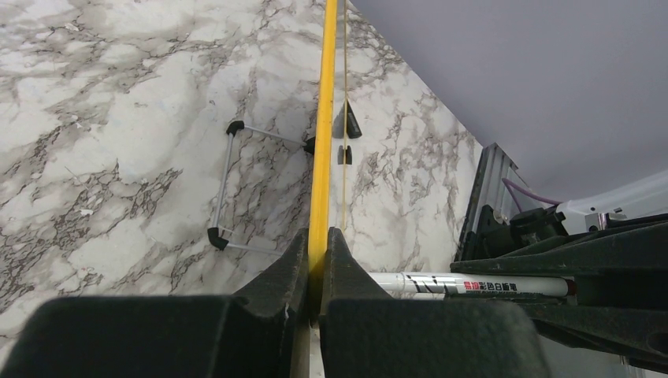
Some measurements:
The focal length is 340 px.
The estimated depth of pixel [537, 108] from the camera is 72.1 centimetres.
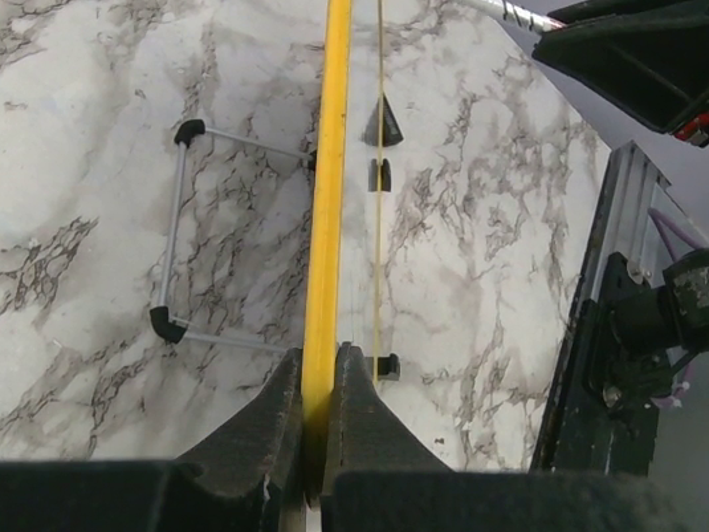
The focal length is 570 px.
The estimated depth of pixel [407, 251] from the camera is 48.4 centimetres.
